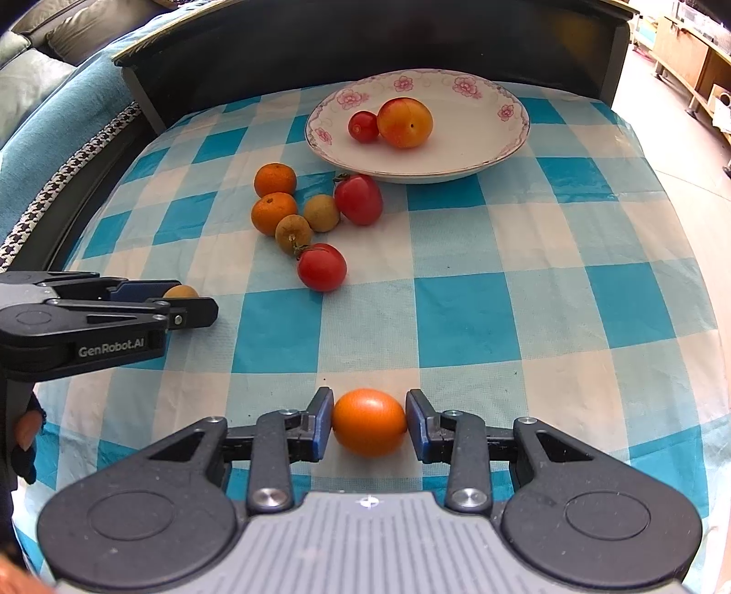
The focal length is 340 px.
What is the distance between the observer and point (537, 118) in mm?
260

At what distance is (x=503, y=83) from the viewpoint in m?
0.291

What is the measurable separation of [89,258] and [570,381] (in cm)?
42.5

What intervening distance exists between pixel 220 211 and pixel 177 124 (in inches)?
10.17

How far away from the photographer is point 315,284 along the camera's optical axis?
0.198 meters

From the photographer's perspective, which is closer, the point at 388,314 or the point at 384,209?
the point at 388,314

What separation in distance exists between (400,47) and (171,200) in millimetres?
289

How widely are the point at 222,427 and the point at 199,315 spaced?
0.393ft

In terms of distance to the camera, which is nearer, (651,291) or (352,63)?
(651,291)

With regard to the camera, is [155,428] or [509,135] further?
[509,135]

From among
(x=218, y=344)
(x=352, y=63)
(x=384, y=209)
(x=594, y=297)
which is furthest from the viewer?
(x=352, y=63)

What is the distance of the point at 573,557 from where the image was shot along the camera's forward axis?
0.036 metres

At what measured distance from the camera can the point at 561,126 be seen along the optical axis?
25.0 centimetres

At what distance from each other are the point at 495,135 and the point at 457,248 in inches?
4.74

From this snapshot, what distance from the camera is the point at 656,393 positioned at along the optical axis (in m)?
0.136

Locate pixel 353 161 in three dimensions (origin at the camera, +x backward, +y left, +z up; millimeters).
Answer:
(-246, 12, 121)

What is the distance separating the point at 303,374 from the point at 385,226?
0.112m

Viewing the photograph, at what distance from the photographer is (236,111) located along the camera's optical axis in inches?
13.82

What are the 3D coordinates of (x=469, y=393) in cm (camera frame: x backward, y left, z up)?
(-16.6, -5.1, -3.9)

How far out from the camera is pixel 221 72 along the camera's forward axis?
32.1cm

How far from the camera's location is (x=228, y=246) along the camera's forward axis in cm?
24.0

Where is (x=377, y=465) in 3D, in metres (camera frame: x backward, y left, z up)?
(-0.156, -0.004, -0.073)

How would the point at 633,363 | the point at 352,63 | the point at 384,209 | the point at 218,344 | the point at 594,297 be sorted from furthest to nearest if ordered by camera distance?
1. the point at 352,63
2. the point at 384,209
3. the point at 218,344
4. the point at 594,297
5. the point at 633,363
